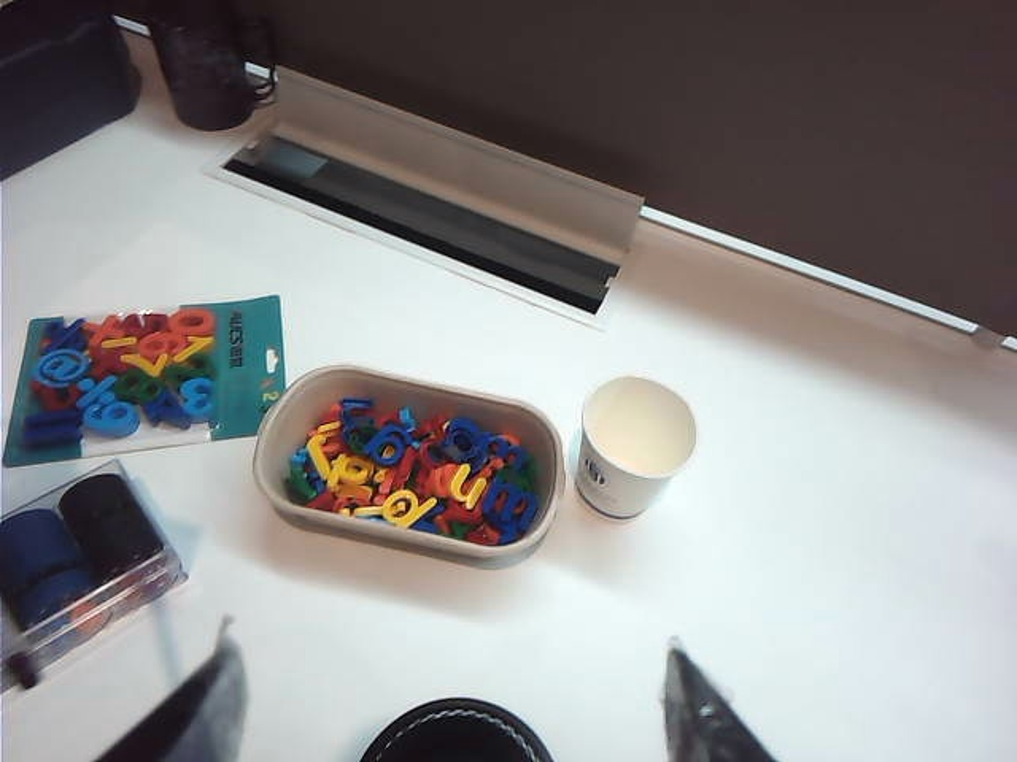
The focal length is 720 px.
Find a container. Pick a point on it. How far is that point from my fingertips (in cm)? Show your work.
Where the fingertips would meet: at (450, 660), depth: about 9.6 cm
Container: at (283, 429), depth: about 46.7 cm
Forward = object depth - fingertip depth = 46.7 - 9.6 = 37.1 cm
Right of the fingertips: about -14.2 cm
Down from the fingertips: about -0.5 cm
Straight-line distance = sqrt(forward^2 + right^2 + down^2) = sqrt(37.1^2 + (-14.2)^2 + (-0.5)^2) = 39.7 cm
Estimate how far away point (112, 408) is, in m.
0.489
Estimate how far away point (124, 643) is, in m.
0.413
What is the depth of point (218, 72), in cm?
66.4
